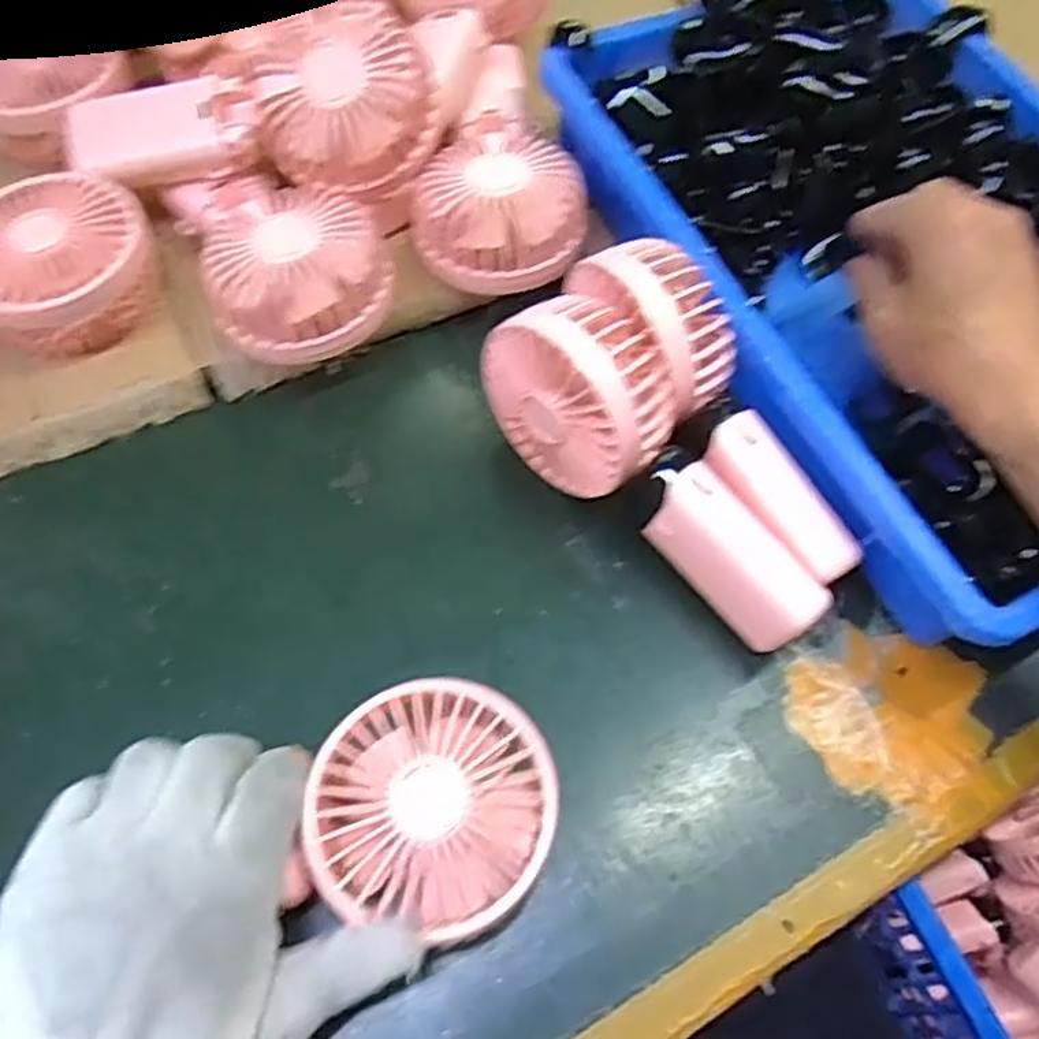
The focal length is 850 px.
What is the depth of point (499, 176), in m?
0.451
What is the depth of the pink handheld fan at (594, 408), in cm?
38.1
